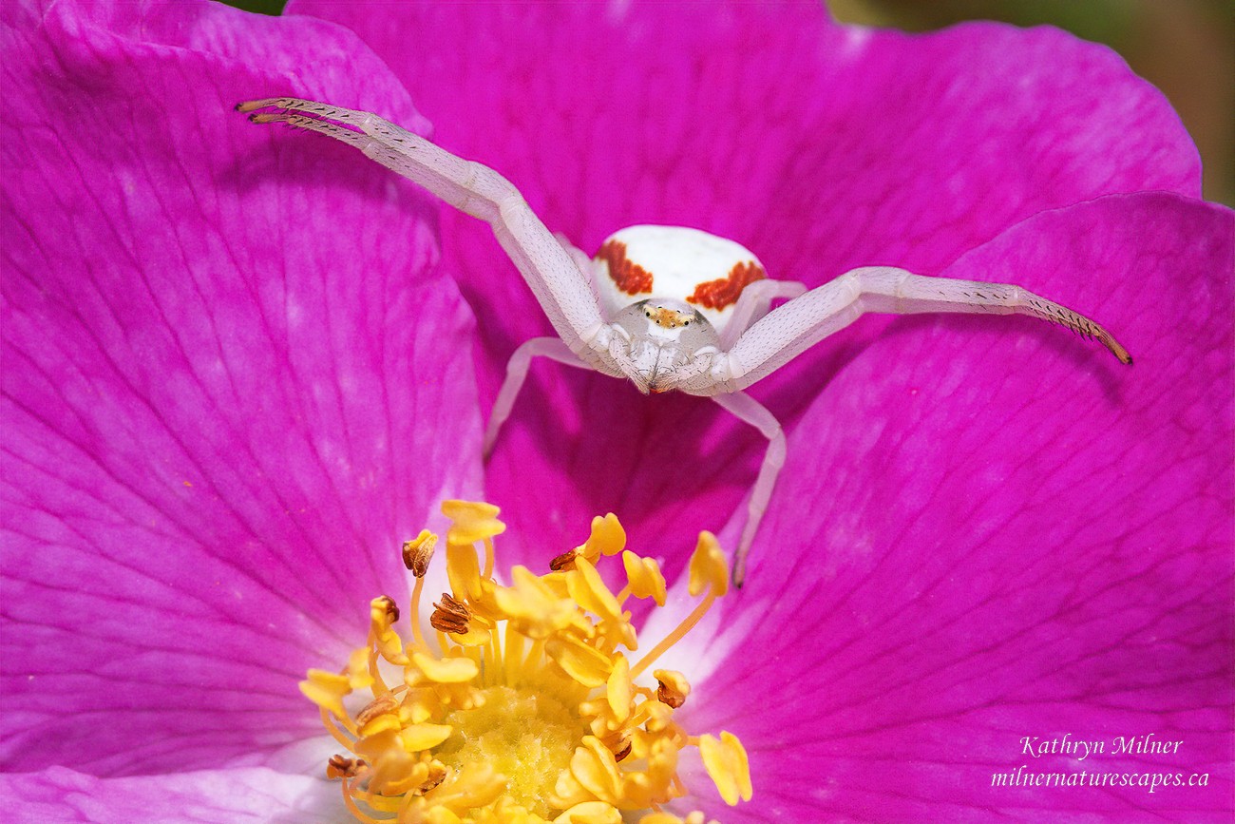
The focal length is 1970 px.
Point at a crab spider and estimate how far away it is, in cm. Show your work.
Location: (662, 289)
Opposite edges: (242, 110), (1125, 357)
Apparent size = sqrt((1125 - 242)**2 + (357 - 110)**2) = 917 px
Actual size ~ 2.8 cm
Distance = focal length * actual size / apparent size = 1970 * 2.8 / 917 = 6.0 cm
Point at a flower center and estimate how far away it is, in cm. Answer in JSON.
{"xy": [517, 741], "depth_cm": 5.8}
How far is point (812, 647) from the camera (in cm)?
5.8
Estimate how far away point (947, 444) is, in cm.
5.7
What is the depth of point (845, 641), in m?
0.058
